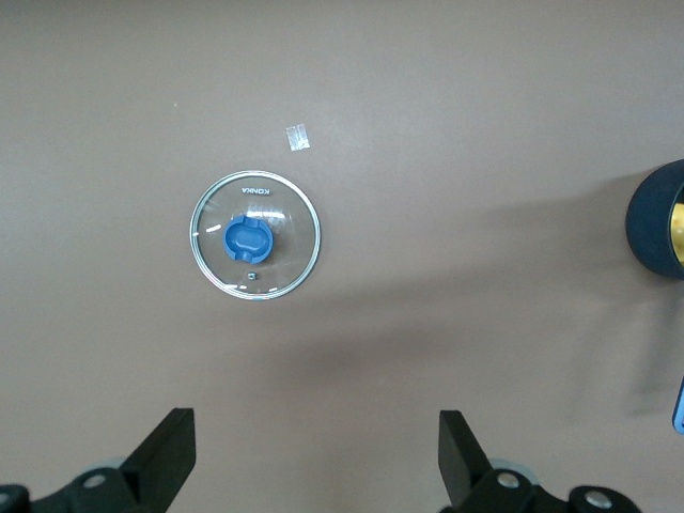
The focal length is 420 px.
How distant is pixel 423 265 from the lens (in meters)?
0.559

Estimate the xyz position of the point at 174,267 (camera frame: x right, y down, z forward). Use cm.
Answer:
(-23.1, 0.9, 56.0)

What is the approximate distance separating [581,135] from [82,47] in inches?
25.61

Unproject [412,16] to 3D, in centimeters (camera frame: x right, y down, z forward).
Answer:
(8.4, -30.7, 51.6)

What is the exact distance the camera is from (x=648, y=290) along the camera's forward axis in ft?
1.844

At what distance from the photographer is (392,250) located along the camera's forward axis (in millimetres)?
556

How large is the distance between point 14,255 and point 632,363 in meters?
0.867

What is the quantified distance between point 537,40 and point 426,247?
0.295 meters

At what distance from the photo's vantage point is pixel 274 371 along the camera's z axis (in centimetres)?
58.0

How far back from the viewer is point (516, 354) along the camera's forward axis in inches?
22.64

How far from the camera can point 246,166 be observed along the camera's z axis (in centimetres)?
54.2

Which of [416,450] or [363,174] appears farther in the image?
[416,450]

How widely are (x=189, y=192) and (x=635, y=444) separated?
28.32 inches

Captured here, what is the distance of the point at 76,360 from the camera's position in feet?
1.899

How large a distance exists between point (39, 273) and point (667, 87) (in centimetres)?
86.5

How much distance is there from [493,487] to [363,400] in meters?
0.505

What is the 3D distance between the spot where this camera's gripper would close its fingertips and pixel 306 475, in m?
0.506

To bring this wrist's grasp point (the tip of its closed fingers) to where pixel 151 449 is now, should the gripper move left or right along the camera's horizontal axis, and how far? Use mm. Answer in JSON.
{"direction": "left", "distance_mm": 46}

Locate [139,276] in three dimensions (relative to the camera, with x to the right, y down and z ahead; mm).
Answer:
(-281, 21, 562)

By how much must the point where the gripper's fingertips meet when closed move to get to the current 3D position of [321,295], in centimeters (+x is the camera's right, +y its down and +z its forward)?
(-2.3, -1.6, 40.1)

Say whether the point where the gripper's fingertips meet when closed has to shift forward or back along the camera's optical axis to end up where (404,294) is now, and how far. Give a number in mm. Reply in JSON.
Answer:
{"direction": "forward", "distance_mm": 400}

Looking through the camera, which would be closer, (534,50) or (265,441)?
(534,50)

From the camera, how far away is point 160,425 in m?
0.134

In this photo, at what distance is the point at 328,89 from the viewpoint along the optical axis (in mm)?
528
